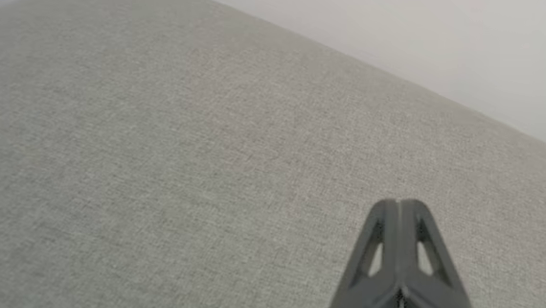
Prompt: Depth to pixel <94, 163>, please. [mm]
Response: 281 millimeters

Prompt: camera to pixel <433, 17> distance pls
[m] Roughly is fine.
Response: 0.61 meters

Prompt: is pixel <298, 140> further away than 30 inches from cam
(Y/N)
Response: N

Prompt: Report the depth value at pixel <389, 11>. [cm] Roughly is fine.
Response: 62 centimeters

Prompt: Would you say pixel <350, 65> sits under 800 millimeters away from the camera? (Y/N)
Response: Y

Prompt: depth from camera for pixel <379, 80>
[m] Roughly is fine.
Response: 0.45 meters

